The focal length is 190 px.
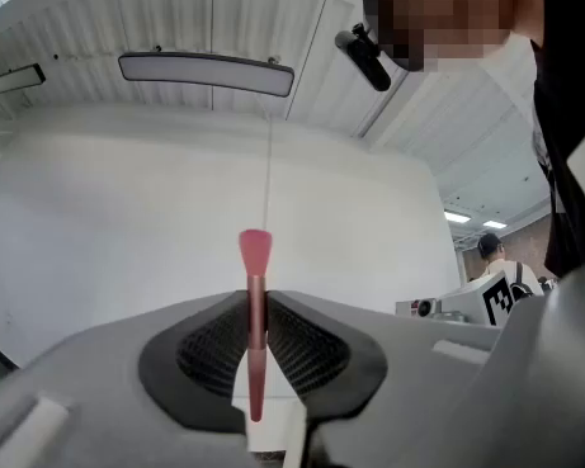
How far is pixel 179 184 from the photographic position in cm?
117.8

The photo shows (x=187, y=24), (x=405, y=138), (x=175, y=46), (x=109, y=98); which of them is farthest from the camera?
(x=405, y=138)

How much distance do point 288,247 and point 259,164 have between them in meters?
0.70

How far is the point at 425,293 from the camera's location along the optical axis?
62.27 inches

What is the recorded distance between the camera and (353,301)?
1344 millimetres

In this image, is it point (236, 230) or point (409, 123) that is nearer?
point (236, 230)

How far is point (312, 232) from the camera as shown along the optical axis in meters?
1.40

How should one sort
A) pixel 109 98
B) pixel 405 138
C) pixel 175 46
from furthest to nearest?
1. pixel 405 138
2. pixel 109 98
3. pixel 175 46

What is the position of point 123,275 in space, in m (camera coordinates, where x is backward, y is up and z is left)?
(-0.904, -0.304, 1.001)

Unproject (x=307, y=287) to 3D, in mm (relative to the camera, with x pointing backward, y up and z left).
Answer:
(-1272, -348, -102)

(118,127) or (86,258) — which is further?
(118,127)

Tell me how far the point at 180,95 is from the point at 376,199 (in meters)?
2.07

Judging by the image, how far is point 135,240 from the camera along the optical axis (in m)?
0.98

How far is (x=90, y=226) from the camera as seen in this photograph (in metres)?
0.88

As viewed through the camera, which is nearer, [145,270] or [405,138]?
[145,270]

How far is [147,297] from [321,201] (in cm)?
137.6

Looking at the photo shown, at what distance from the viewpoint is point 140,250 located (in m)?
0.98

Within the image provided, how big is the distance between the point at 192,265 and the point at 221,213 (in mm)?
392

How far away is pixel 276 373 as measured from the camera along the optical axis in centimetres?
101.0

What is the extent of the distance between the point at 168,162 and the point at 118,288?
3.158 ft

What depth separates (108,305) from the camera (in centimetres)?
82.6

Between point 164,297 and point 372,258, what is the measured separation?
1462mm

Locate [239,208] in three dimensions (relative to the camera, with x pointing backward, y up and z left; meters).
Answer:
(-1.276, 0.171, 0.366)
